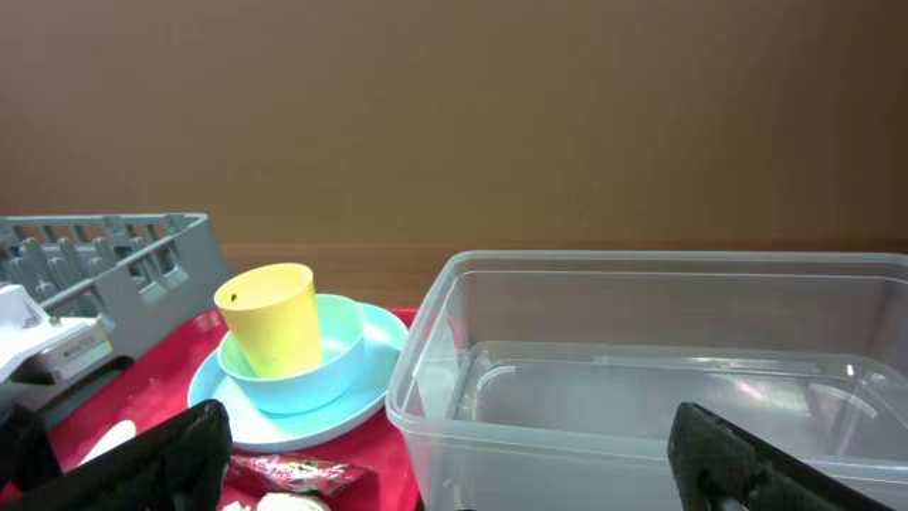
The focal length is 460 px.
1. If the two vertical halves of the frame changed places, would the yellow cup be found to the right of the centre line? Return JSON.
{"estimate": "yes"}
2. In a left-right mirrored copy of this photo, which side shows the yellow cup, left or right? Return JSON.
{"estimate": "right"}
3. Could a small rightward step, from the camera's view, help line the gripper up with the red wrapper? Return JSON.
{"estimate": "no"}
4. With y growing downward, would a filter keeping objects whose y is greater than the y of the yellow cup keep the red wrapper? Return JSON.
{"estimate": "yes"}
